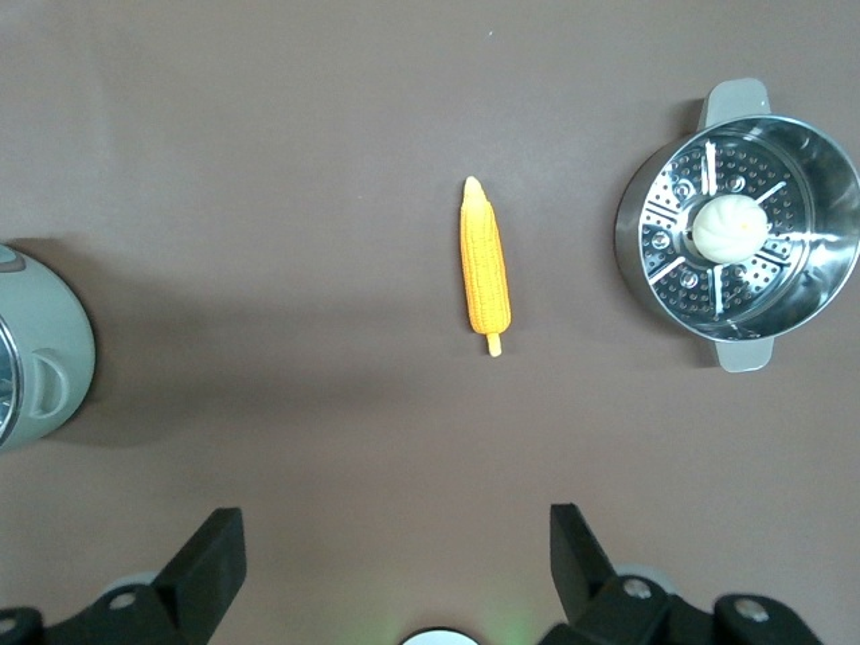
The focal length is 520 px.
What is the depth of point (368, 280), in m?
0.63
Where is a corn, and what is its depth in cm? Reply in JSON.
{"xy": [485, 278], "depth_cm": 59.5}
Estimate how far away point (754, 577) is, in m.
0.70
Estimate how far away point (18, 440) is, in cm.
55.3
